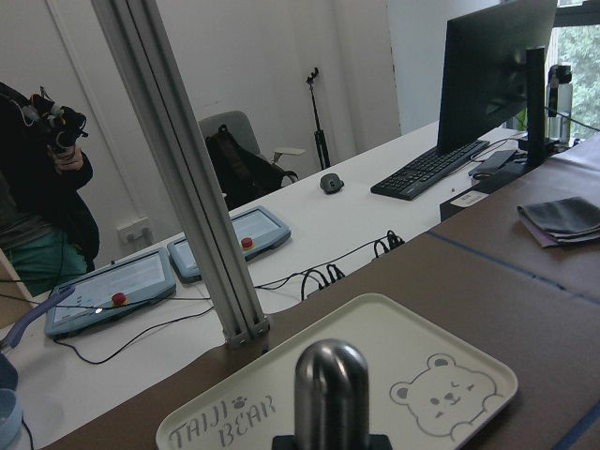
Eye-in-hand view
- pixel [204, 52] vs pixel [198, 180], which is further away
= pixel [204, 52]
